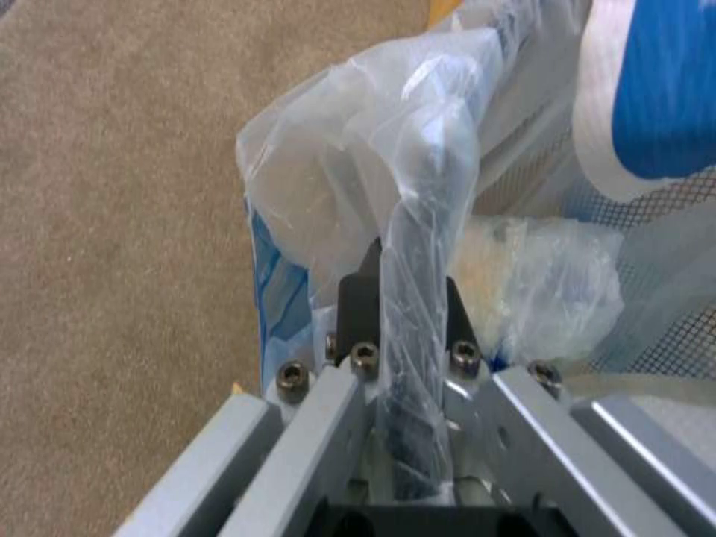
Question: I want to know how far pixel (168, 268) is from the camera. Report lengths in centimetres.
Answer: Roughly 41.0 centimetres from the viewpoint.

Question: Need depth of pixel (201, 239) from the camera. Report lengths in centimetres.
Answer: Close to 43.5 centimetres.

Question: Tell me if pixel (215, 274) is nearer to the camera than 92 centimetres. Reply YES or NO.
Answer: YES

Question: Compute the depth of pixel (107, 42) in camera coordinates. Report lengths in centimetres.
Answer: Maybe 44.5 centimetres.

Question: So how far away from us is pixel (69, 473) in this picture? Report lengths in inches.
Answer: It's 12.6 inches away.

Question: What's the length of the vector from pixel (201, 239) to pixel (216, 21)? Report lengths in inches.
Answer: They're about 10.2 inches apart.

